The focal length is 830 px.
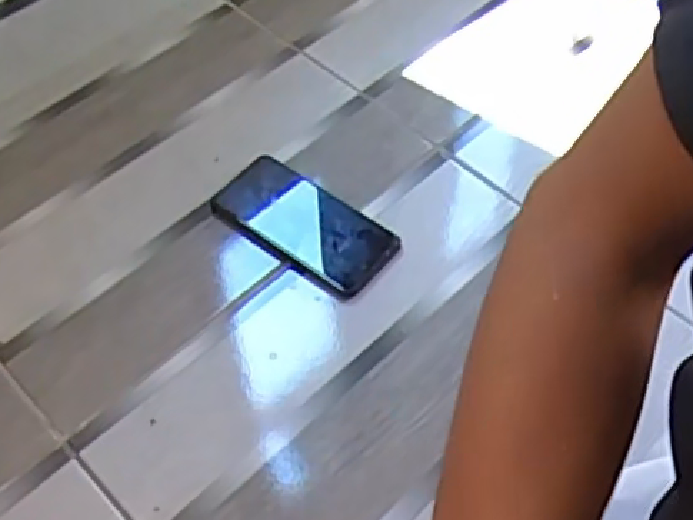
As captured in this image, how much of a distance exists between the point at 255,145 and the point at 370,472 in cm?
35.0

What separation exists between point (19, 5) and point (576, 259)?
0.678 metres

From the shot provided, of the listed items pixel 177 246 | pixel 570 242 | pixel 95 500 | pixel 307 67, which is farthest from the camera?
pixel 307 67

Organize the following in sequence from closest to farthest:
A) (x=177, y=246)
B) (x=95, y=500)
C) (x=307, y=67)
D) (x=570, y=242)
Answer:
(x=570, y=242)
(x=95, y=500)
(x=177, y=246)
(x=307, y=67)

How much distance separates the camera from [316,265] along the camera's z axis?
68.8 centimetres

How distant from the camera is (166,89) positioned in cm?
84.2

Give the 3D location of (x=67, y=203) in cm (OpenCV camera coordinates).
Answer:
(-25.2, -5.1, 75.4)

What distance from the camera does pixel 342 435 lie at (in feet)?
1.991

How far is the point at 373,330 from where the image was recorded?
65.6 cm

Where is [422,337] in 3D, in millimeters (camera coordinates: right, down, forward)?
(60, 62, 654)

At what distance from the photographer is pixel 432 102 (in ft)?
2.688

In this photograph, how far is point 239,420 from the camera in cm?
61.4

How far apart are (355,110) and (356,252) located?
18.7 cm

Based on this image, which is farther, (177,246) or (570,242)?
(177,246)

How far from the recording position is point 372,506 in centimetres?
57.5

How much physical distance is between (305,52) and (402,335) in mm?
352

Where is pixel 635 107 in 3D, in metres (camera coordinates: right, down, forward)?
(0.106, -0.056, 0.302)

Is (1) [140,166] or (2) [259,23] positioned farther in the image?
(2) [259,23]

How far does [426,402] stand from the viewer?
623mm

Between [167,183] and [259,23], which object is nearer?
[167,183]

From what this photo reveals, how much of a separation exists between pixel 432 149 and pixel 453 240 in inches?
4.46

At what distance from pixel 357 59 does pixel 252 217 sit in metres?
0.233

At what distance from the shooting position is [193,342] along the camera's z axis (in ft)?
2.159
